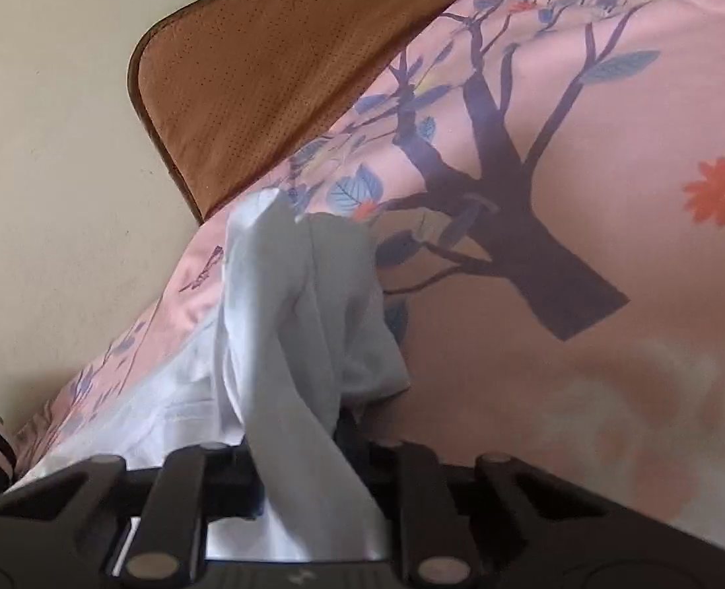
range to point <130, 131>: 46 cm
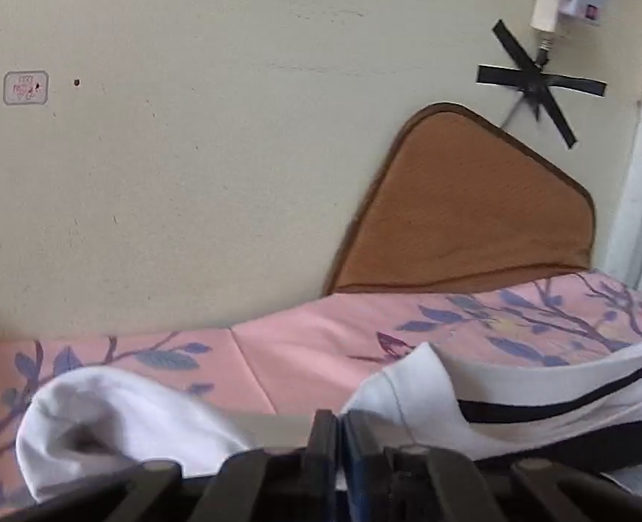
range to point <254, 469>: 9 cm
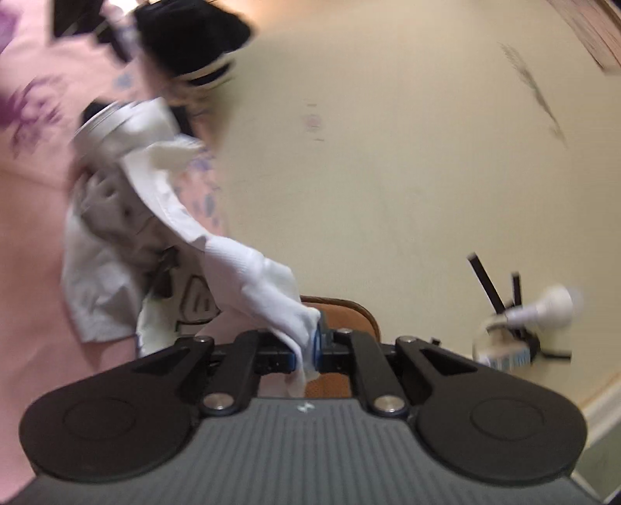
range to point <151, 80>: 38 cm
